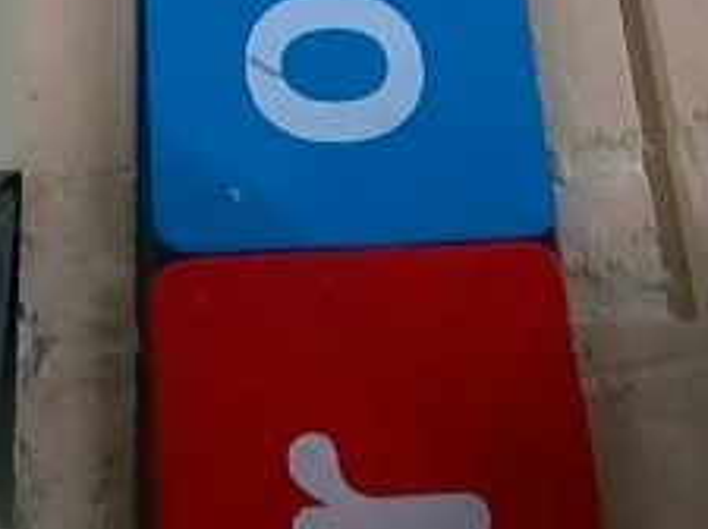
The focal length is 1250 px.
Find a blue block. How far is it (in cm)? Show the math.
Pixel: (338, 77)
Edges: (146, 79), (533, 63)
Apparent size = sqrt((533 - 146)^2 + (79 - 63)^2) = 387 px
Physical size ≈ 3.0 cm
Distance = focal length * physical size / apparent size = 1250 * 3.0 / 387 = 9.7 cm
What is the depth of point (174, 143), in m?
0.094
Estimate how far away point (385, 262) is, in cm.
9.1
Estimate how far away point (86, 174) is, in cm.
10.1
